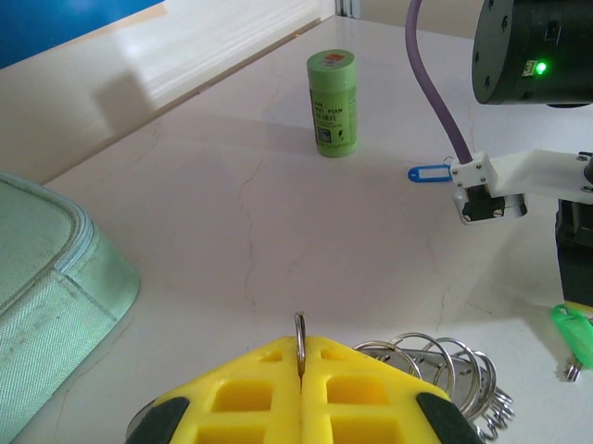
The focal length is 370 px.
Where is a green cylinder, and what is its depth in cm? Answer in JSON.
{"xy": [330, 68], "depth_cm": 35.5}
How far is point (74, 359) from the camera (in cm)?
28.6
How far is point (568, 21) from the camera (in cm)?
14.2
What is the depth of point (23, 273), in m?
0.254
